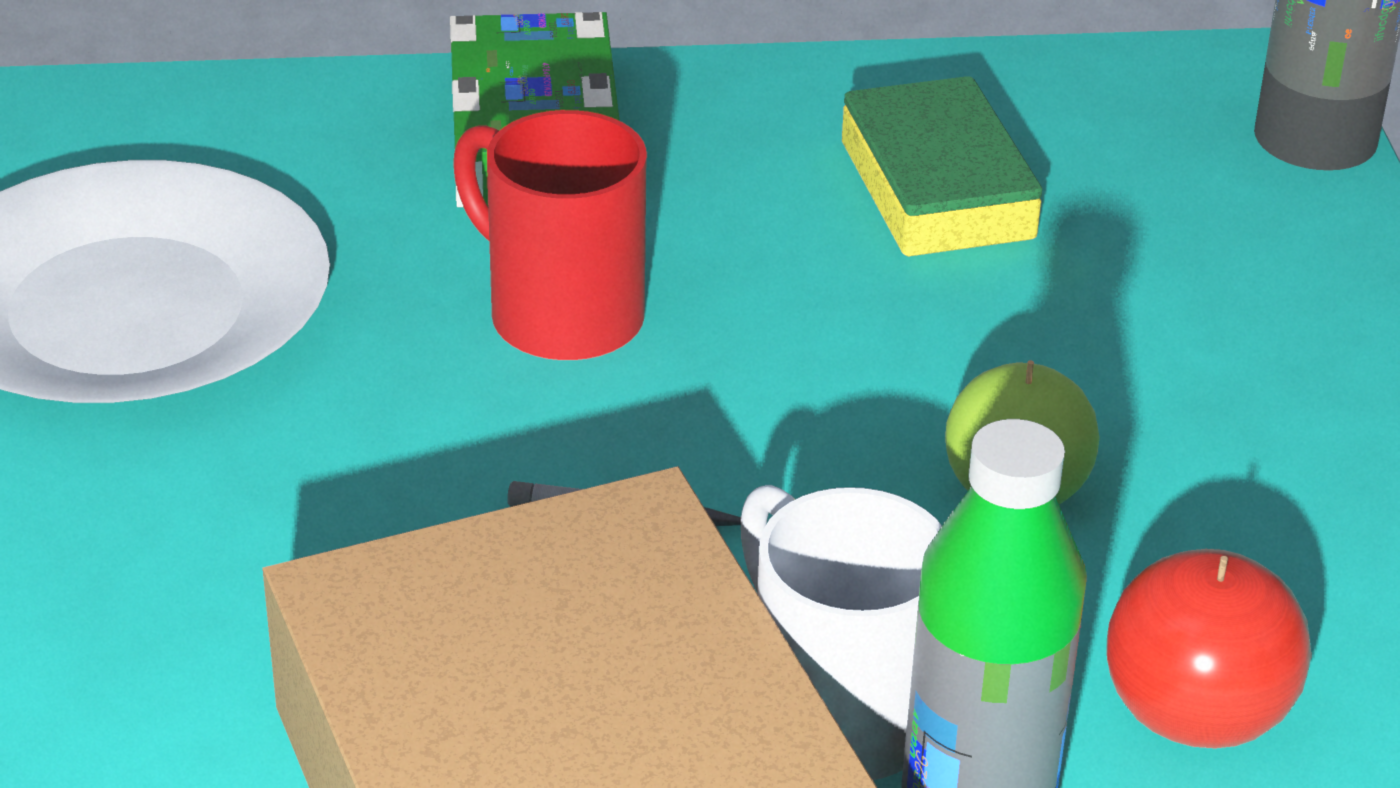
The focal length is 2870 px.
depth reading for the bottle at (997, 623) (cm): 94.8
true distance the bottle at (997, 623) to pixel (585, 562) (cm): 16.9
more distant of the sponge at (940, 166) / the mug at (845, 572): sponge
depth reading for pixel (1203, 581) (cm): 104.6
